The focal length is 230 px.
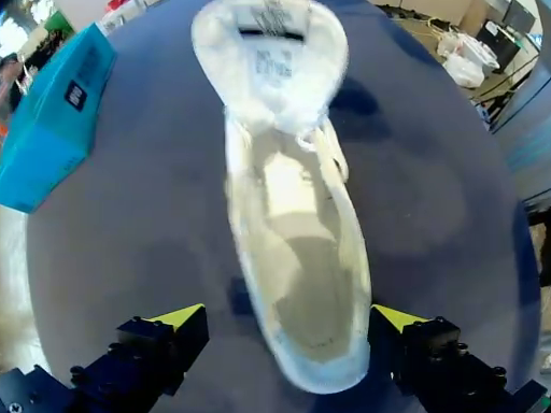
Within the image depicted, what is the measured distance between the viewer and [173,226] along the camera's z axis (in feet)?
0.778

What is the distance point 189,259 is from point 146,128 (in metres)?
0.207

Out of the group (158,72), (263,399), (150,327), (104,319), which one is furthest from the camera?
(158,72)

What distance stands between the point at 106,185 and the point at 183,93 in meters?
0.178

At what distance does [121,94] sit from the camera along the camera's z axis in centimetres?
32.4

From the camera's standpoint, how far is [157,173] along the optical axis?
0.849 feet

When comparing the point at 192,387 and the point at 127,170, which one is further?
the point at 127,170

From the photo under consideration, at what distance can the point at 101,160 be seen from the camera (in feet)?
0.929

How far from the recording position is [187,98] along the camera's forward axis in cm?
28.8

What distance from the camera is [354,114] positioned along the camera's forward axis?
0.818 ft

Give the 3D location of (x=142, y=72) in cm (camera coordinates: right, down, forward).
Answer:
(-26.3, -26.6, 33.3)

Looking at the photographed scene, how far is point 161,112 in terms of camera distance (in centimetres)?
28.8

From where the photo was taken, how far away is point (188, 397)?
181 millimetres

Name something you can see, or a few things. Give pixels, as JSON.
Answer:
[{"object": "white shoe", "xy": [297, 251]}]

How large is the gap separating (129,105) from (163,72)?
0.270 ft

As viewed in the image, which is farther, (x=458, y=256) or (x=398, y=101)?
(x=398, y=101)

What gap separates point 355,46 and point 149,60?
0.393m

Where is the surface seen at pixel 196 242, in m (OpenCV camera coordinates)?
(-0.084, 0.037, 0.229)
